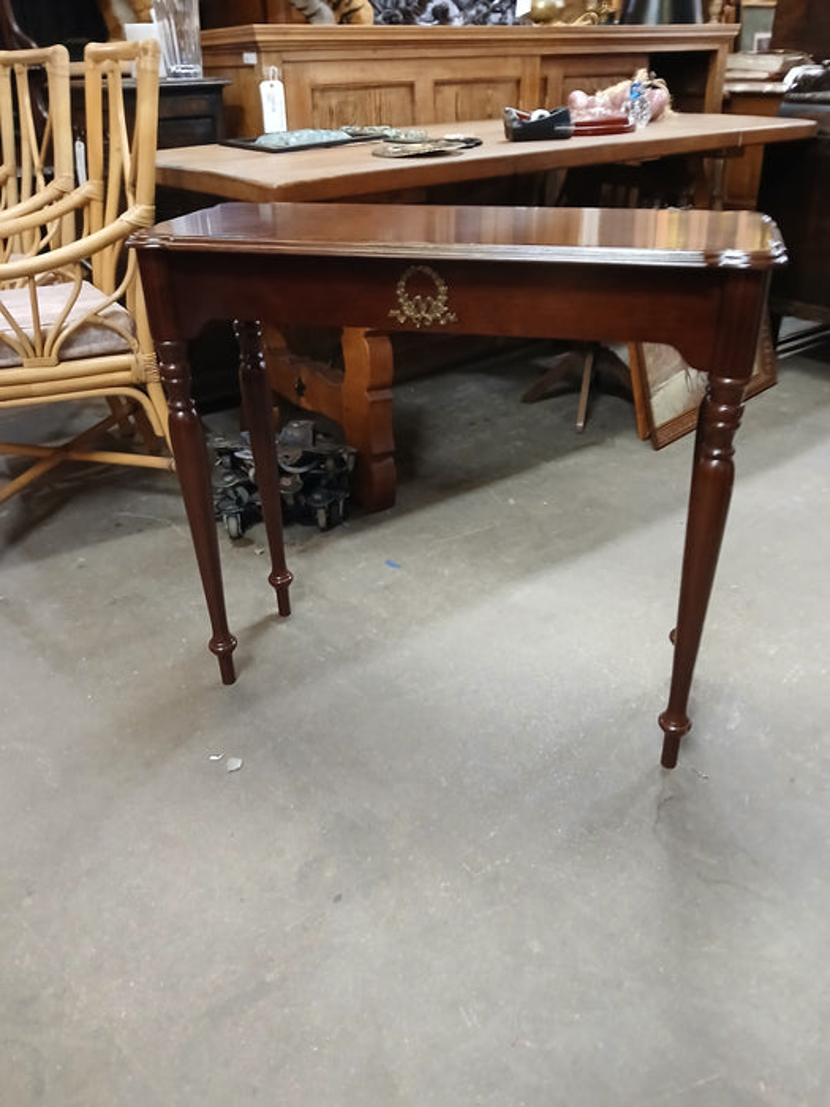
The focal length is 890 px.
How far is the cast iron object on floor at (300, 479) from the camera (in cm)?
211.1
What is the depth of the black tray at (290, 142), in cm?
213.9
